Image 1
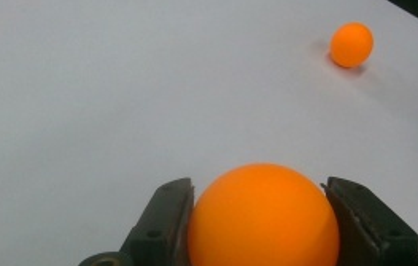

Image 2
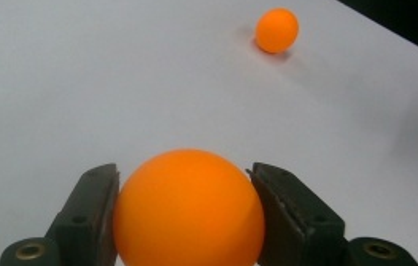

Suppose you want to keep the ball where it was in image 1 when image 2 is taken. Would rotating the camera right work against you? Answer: Yes
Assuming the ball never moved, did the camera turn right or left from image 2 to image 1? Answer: Left
